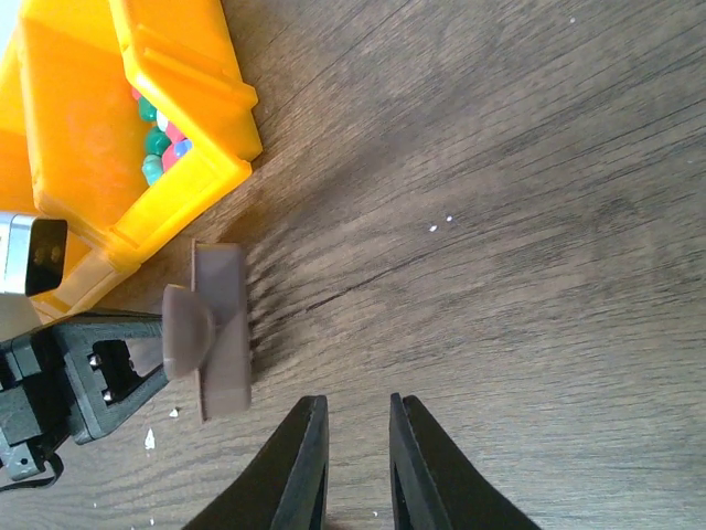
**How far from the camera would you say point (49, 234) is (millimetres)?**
~240 mm

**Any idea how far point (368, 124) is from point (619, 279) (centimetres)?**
~12.5 cm

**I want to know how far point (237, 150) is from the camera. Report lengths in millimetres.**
~226 mm

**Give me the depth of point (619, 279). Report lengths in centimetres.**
~14.1 cm

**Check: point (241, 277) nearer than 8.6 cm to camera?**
No

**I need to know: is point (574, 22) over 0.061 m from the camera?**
Yes

